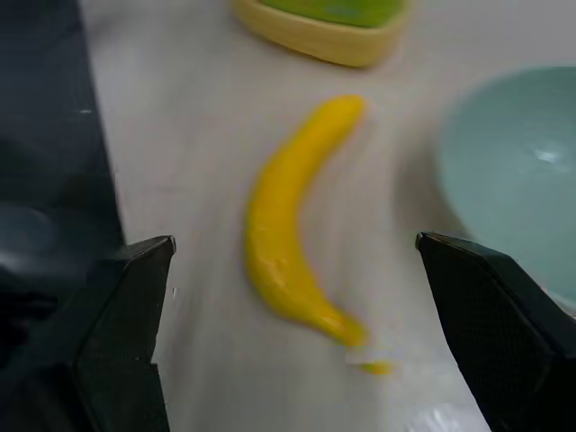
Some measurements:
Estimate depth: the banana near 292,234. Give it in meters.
0.192 meters

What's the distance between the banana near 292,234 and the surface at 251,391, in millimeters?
82 millimeters

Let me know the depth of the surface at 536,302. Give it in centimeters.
6.4 centimeters

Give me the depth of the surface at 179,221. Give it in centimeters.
22.1 centimeters

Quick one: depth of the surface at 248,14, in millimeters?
260 millimeters

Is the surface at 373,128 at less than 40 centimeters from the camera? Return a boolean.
true

